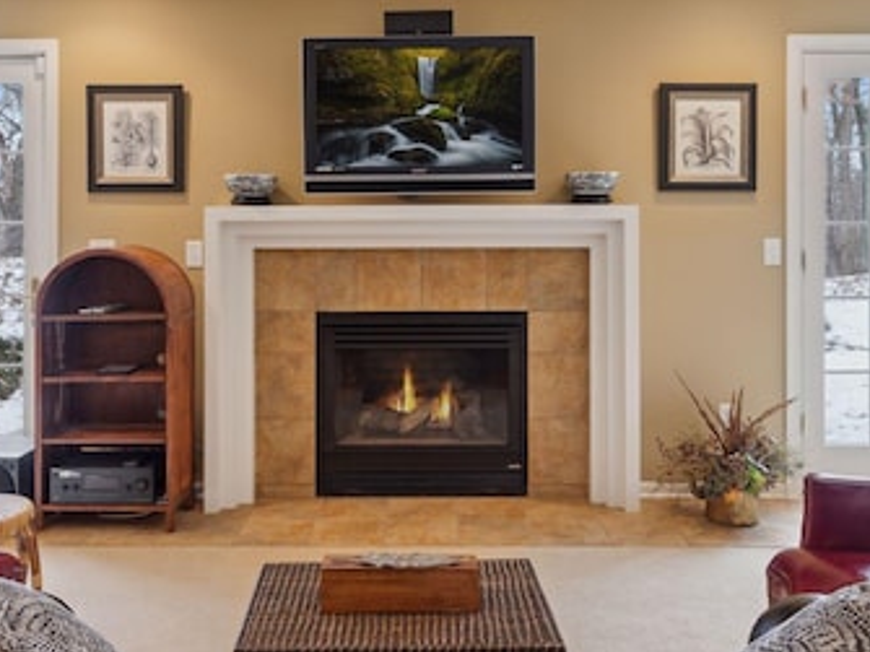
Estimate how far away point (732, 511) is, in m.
4.008
